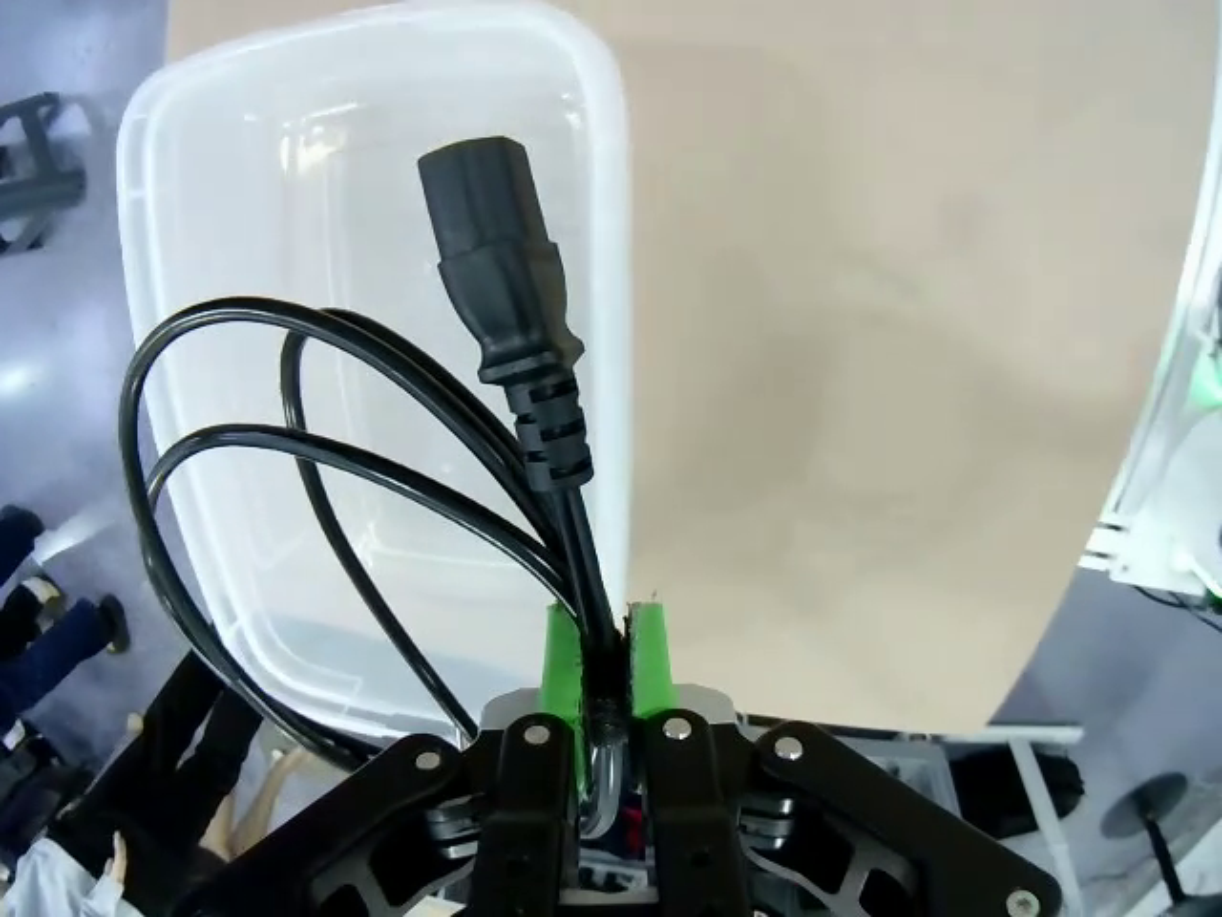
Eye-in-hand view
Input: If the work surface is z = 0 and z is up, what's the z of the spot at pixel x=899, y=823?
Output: about 282 millimetres
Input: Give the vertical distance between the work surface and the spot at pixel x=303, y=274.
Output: about 17 millimetres
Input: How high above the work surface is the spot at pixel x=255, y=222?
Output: about 37 millimetres
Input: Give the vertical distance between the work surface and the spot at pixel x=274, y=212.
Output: about 26 millimetres
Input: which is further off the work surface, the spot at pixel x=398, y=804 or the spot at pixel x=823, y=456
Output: the spot at pixel x=398, y=804
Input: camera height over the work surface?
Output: about 338 millimetres
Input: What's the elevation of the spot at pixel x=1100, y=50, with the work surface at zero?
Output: about 0 millimetres
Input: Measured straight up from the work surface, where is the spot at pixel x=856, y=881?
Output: about 286 millimetres
